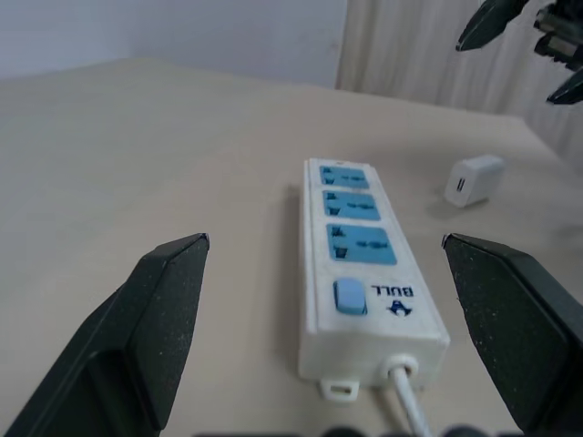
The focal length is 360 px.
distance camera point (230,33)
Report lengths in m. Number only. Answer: 0.86
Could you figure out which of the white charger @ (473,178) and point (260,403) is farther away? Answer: white charger @ (473,178)
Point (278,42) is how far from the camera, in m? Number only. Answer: 0.88
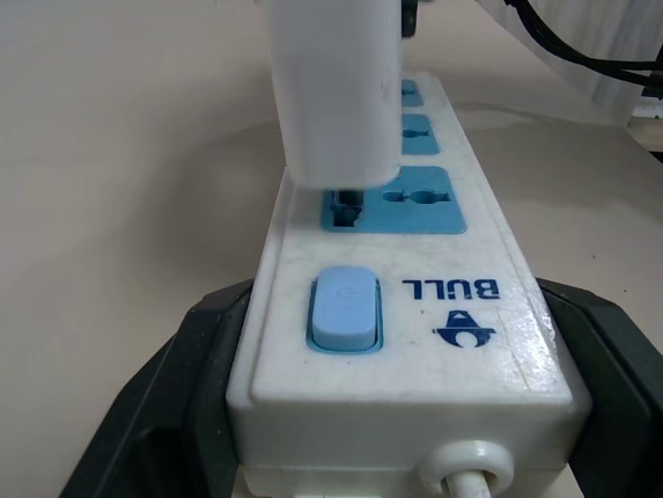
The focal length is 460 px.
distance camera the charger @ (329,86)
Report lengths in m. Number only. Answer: 0.07
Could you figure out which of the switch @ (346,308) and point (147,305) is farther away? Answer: point (147,305)
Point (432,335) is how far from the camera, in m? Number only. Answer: 0.08
